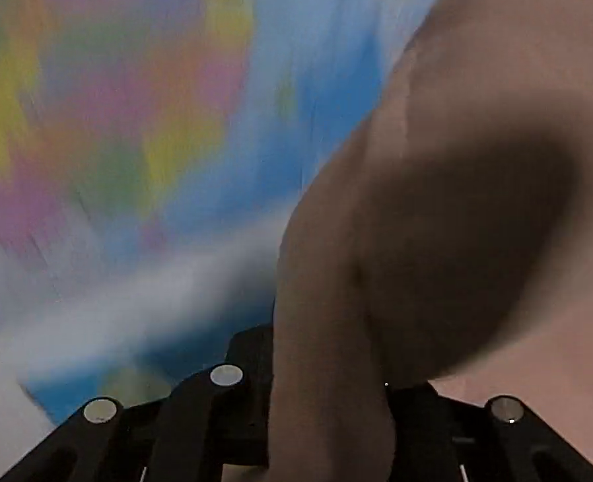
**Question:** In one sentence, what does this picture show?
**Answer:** A blurry close-up shows a fold of soft material rising between the jaws of a gripper, with a colourful map-like surface behind it.

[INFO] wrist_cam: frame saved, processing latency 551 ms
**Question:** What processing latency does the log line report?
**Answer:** 551 ms

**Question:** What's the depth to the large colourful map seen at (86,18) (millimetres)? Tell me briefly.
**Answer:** It's roughly 238 mm from the lens.

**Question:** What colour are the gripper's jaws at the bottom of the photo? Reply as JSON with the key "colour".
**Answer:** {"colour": "black"}

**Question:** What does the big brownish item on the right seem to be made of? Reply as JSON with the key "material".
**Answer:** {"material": "fabric"}

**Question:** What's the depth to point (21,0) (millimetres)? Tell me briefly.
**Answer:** Close to 213 mm.

